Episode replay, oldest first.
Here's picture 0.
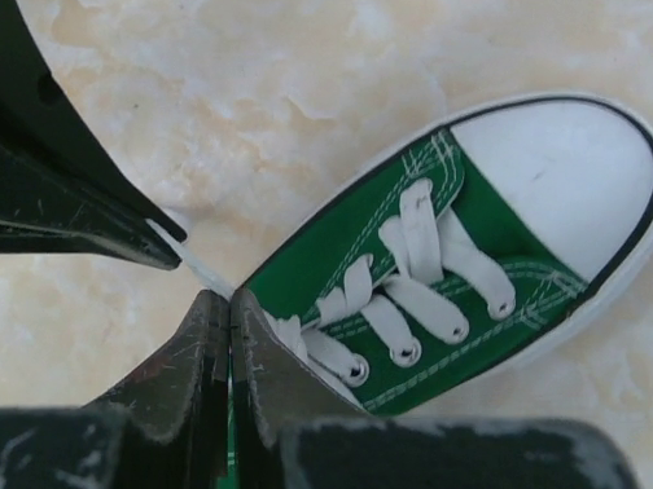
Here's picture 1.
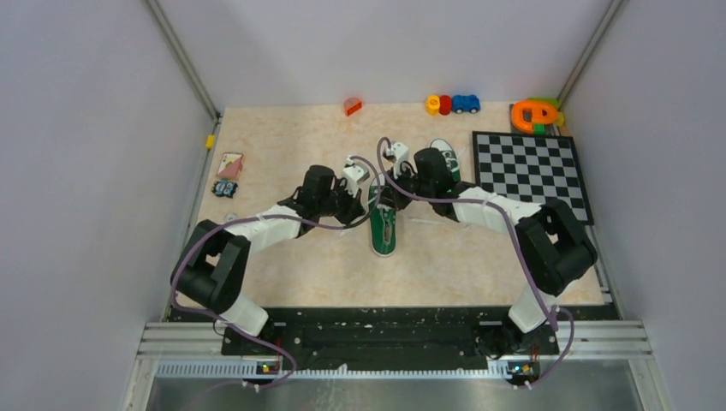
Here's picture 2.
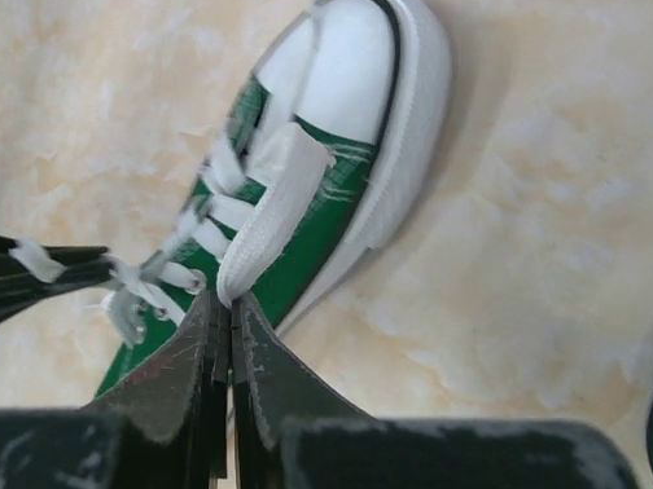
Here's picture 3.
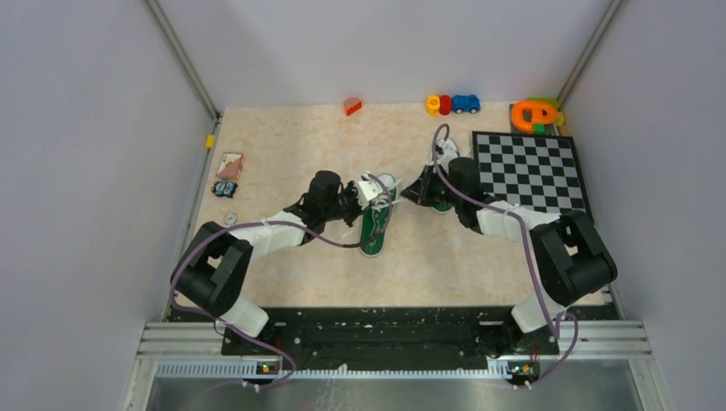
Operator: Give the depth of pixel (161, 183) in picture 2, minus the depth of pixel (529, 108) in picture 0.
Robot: 10.0 cm
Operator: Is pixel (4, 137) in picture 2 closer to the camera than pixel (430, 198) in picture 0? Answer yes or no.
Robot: No
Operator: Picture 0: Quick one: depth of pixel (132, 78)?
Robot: Approx. 27.9 cm
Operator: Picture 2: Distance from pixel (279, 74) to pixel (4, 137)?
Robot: Approx. 30.5 cm
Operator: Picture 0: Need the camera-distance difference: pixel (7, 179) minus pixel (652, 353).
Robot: Approx. -10.3 cm
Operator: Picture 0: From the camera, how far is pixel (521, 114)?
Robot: Approx. 20.9 cm
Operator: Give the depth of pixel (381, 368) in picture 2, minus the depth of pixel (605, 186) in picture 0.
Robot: 3.8 cm
